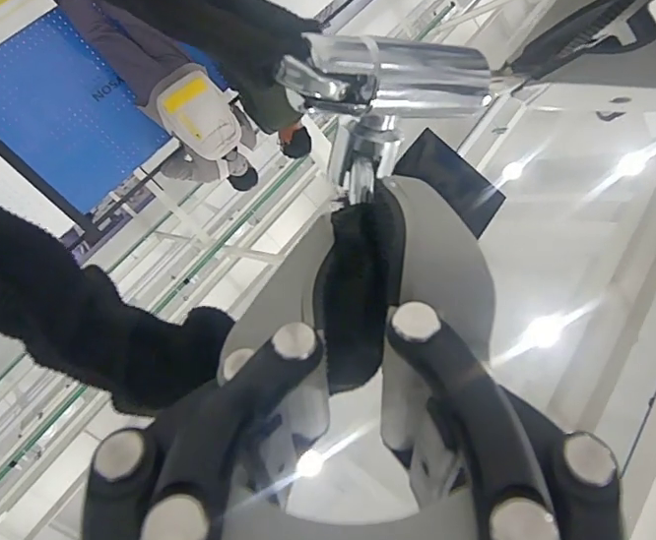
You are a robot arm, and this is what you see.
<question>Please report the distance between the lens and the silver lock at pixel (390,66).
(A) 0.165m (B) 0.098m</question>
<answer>(B)</answer>
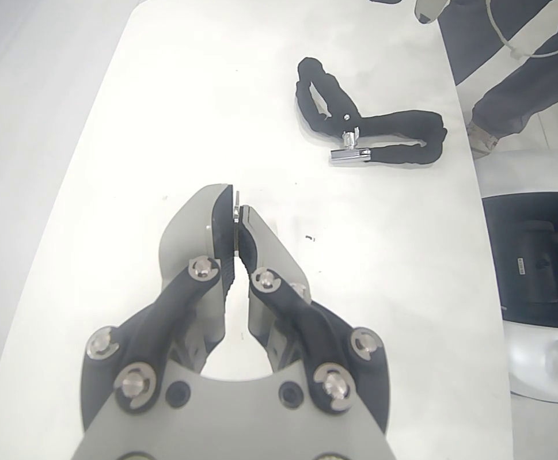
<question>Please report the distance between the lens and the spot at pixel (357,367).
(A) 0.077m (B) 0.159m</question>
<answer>(A)</answer>
